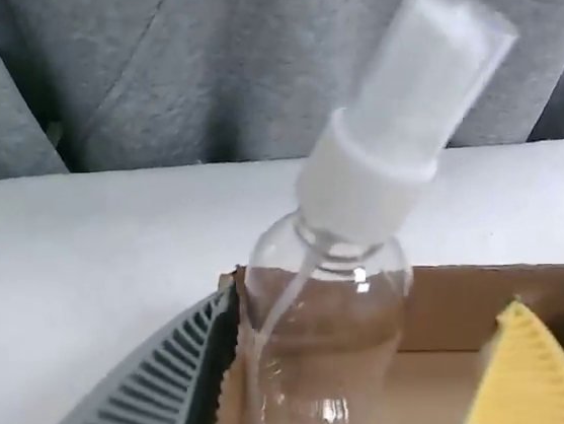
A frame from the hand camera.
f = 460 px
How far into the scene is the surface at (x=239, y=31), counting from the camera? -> approximately 227 millimetres
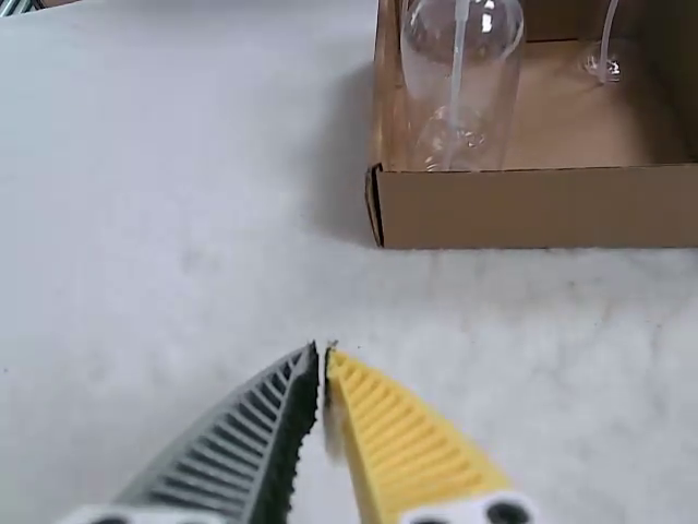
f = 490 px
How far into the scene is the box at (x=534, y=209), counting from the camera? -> approximately 188 millimetres
